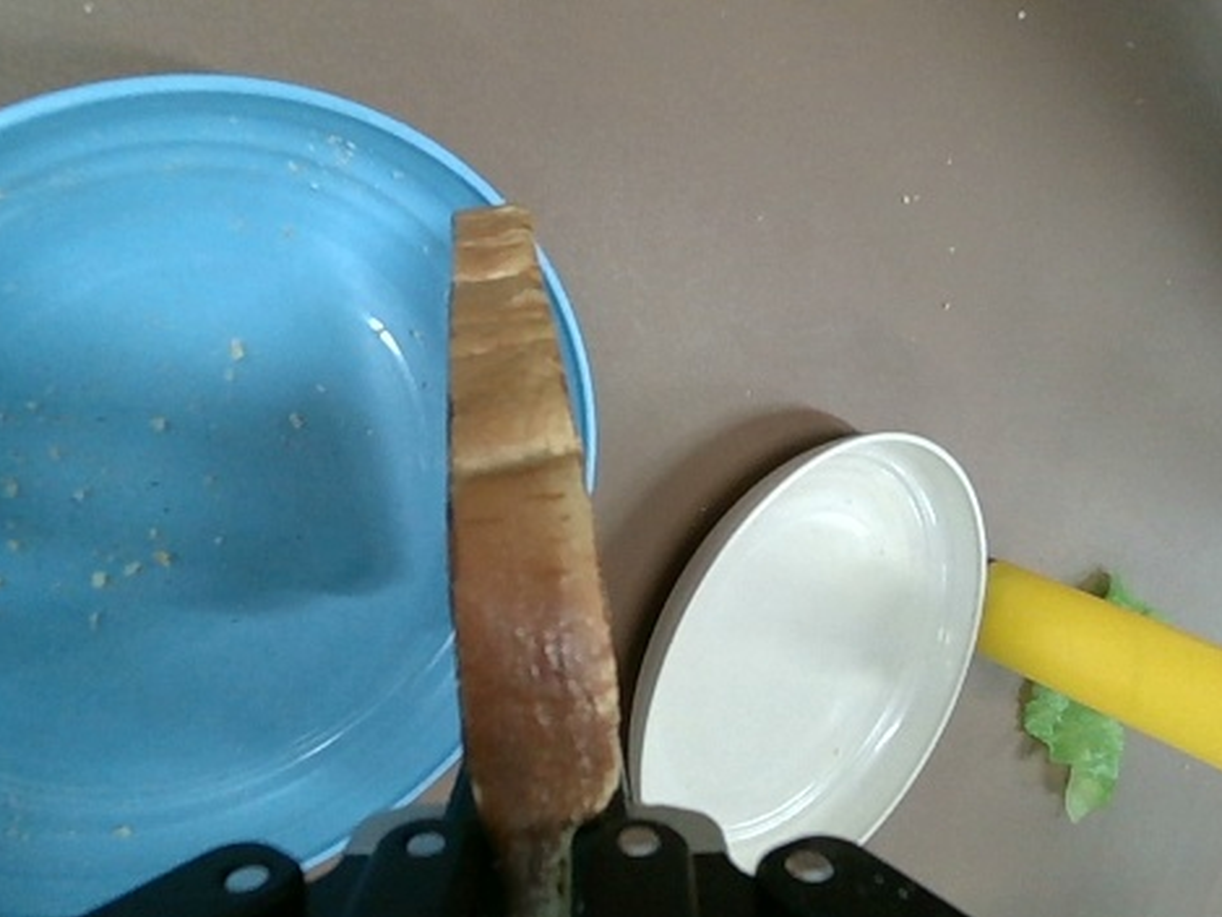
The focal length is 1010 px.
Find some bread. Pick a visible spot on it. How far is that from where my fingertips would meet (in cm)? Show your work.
Where the fingertips would meet: at (547, 765), depth ≈ 16.4 cm
Bread: at (530, 605), depth ≈ 11.4 cm
Forward = object depth - fingertip depth = 11.4 - 16.4 = -5.0 cm
Right of the fingertips ≈ 0.1 cm
Down from the fingertips ≈ -3.7 cm
Total distance = √(forward² + right² + down²) = √((-5.0)² + 0.1² + (-3.7)²) = 6.2 cm
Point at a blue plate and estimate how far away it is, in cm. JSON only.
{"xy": [113, 618], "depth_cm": 23.6}
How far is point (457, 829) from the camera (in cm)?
12.2
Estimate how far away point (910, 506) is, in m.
0.428
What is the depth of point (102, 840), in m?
0.237
